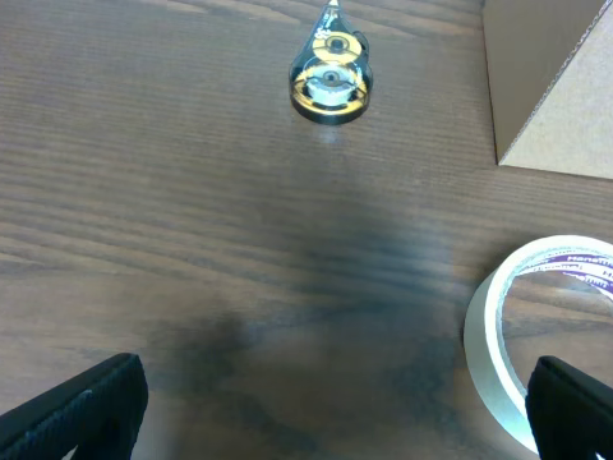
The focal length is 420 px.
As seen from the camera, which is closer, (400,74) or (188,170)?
(188,170)

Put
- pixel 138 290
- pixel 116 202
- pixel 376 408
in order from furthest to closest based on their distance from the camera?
pixel 116 202, pixel 138 290, pixel 376 408

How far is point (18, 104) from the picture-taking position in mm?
234

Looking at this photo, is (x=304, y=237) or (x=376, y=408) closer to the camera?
(x=376, y=408)

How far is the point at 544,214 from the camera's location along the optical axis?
0.205 meters

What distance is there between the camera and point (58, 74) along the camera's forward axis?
0.802 ft

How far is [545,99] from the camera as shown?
175mm

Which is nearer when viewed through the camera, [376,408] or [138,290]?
[376,408]

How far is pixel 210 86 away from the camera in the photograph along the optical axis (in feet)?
0.793

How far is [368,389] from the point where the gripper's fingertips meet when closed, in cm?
8.1

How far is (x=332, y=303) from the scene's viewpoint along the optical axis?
0.601 ft

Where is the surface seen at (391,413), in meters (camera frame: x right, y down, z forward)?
(0.034, 0.073, 0.163)

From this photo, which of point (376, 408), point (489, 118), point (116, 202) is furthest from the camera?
point (489, 118)

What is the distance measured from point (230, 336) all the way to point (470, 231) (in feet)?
0.405

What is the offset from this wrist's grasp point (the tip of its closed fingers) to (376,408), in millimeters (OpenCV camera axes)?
(22, 37, 69)

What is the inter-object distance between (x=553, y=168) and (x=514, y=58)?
2.45 inches

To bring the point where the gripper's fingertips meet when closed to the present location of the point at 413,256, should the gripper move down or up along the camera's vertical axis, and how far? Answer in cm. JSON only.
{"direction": "up", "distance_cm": 2.1}

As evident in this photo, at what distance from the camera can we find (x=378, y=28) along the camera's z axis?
0.267 meters

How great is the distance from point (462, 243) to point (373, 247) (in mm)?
44

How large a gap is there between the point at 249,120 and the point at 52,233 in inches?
4.35

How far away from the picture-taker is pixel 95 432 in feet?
0.266

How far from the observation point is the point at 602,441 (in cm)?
6.7

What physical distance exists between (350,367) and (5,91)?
23.7 centimetres

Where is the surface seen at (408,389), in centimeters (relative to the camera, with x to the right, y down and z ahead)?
(4.2, 6.5, 16.7)

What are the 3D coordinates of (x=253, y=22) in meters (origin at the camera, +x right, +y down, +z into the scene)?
(-0.034, -0.133, 0.268)

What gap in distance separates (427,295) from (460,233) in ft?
0.125

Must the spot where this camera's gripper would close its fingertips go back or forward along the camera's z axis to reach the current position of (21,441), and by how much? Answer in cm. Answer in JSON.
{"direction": "back", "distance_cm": 3.3}
